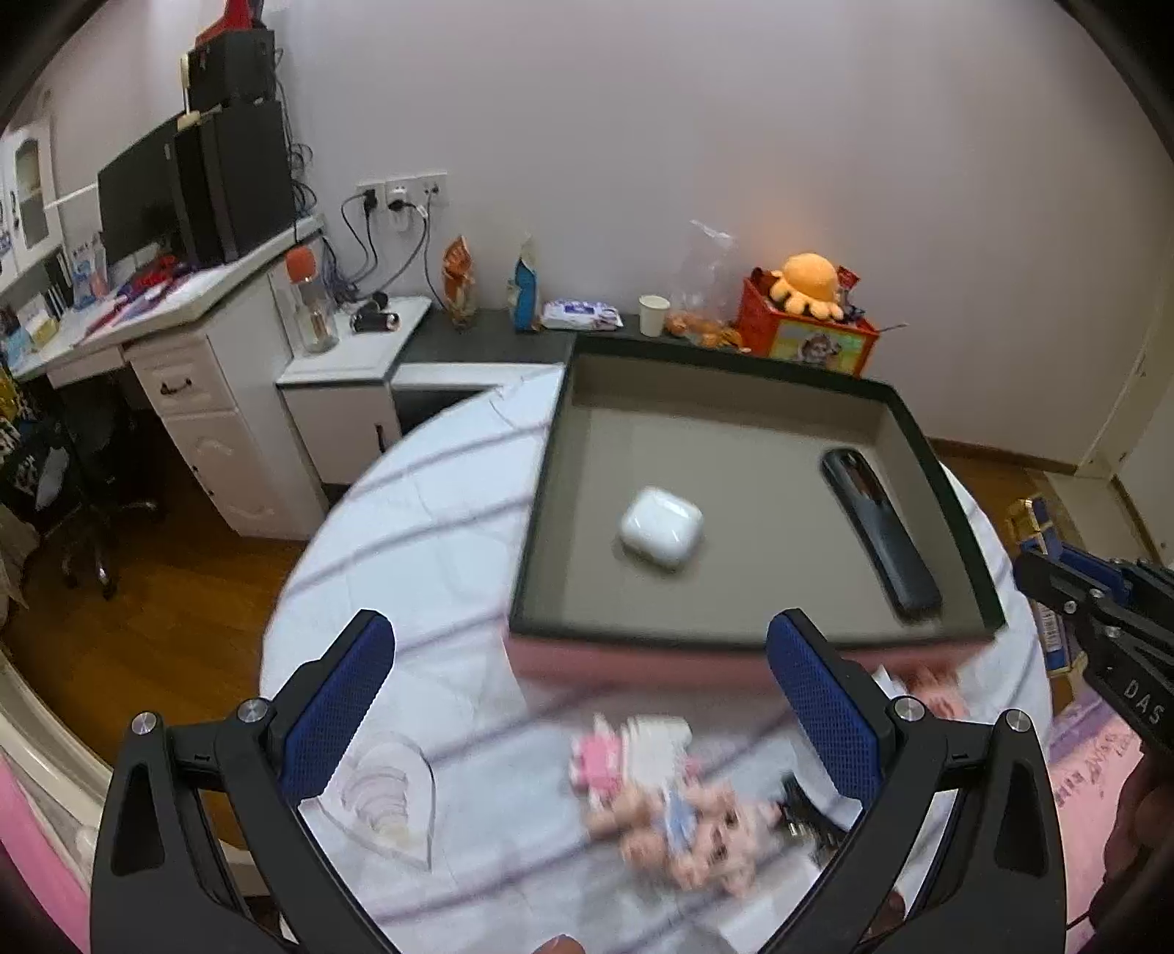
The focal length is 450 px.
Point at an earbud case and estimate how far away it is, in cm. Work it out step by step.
Pixel: (661, 527)
Edge pixels: (627, 510), (696, 544)
Apparent size = sqrt((696 - 627)^2 + (544 - 510)^2) = 77 px
True size ≈ 4.5 cm
Depth = focal length * true size / apparent size = 450 * 4.5 / 77 = 26.3 cm
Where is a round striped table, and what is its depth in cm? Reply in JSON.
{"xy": [412, 529], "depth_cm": 26.9}
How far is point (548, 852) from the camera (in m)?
0.150
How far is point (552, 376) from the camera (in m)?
0.388
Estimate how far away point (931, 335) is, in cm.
109.6
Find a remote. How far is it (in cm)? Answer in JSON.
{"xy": [877, 536], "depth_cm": 26.1}
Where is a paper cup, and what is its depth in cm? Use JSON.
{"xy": [654, 314], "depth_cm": 103.8}
